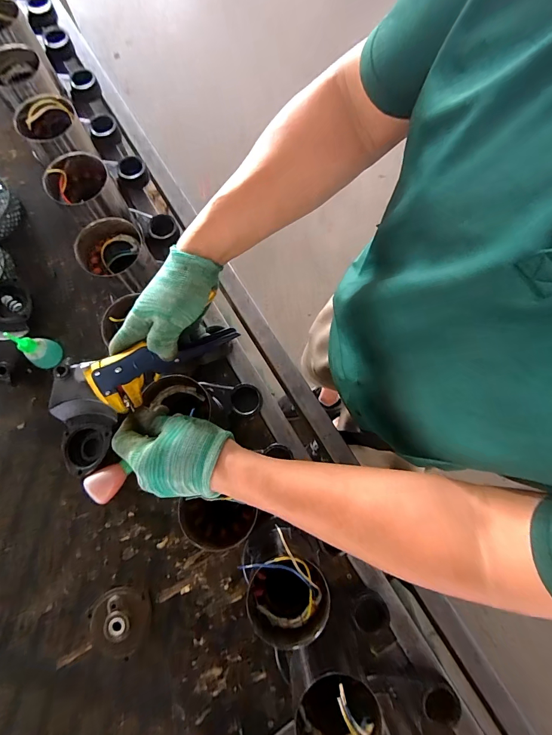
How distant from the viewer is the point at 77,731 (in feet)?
1.612

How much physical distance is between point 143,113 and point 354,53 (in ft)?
5.999

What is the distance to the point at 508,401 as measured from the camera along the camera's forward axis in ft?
0.777

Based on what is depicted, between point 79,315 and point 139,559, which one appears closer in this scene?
point 139,559

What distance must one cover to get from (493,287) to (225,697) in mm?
638

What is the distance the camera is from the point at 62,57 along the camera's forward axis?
2.429ft

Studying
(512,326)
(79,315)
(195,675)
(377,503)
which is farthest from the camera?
(79,315)

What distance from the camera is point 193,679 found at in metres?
0.506

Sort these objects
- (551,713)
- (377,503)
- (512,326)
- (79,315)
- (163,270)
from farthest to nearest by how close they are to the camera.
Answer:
1. (551,713)
2. (79,315)
3. (163,270)
4. (377,503)
5. (512,326)

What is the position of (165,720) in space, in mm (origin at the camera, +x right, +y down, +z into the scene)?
(-157, 505, 496)

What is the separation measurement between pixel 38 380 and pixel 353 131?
0.607 metres

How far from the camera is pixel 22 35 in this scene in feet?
1.948

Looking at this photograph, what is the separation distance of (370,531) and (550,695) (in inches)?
70.99

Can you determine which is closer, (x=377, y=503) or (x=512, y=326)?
(x=512, y=326)

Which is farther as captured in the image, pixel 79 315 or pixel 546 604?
pixel 79 315

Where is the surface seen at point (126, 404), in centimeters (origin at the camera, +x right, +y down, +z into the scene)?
(-17.2, 4.2, 40.0)

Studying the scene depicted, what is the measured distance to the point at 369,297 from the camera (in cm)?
34.7

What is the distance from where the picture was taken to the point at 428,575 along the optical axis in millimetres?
275

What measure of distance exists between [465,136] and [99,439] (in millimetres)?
589

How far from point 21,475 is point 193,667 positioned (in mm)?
402

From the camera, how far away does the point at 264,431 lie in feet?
1.952

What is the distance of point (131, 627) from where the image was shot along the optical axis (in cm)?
51.0

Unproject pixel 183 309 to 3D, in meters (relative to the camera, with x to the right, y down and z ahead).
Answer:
(-0.092, -0.058, 0.344)
